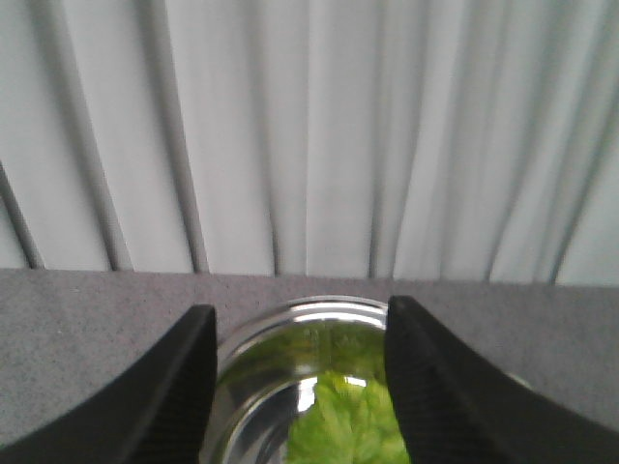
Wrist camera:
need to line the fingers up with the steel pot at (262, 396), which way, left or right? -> left
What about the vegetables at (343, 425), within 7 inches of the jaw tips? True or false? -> False
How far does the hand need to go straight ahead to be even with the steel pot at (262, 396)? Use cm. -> 23.8
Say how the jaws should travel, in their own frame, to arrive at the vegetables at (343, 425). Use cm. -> 4.1 to the right; 24.3 down; 20.5 forward
